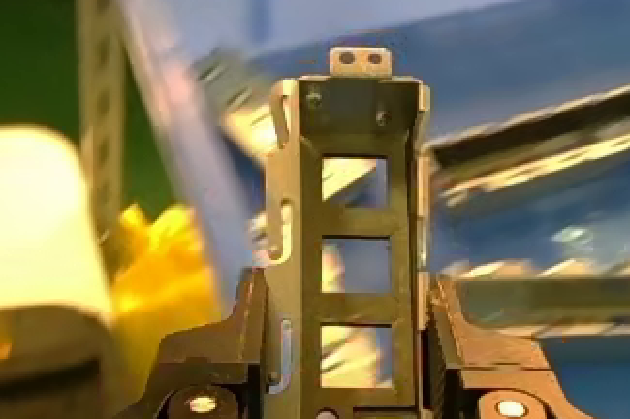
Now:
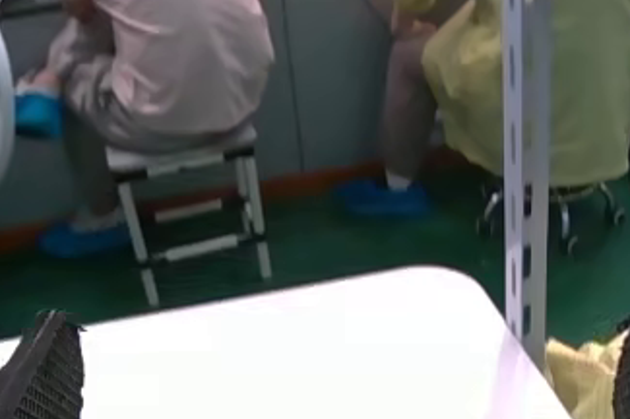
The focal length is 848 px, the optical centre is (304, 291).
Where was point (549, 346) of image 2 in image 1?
[125, 213]
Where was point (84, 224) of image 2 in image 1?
out of view
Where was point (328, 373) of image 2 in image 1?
out of view
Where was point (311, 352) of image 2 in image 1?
out of view
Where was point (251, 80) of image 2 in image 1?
out of view
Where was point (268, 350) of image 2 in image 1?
out of view
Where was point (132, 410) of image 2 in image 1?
out of view
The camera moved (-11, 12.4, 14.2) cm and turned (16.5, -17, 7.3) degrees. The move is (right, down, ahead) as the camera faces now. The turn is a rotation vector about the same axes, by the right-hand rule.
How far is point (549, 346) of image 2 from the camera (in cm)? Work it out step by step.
Same point in image 1: (125, 213)
Lens distortion: small
Without the rotation = (125, 213) rotated by (-16.5, 17, -7.3) degrees = (387, 467)
Disparity in x = 387 - 549 = -162 px
Pixels from centre = 387 - 304 = 83 px
Depth = (focal length × move right - pixels from centre × move ahead) / disparity = (848 × (-11) - 83 × 14.2) / (-162) = (-9328 - 1178.6) / (-162) = -10506.6 / (-162) = 64.9 cm
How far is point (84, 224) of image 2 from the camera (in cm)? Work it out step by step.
Same point in image 1: out of view, so can't triangulate
Depth ≈ 244.6 cm
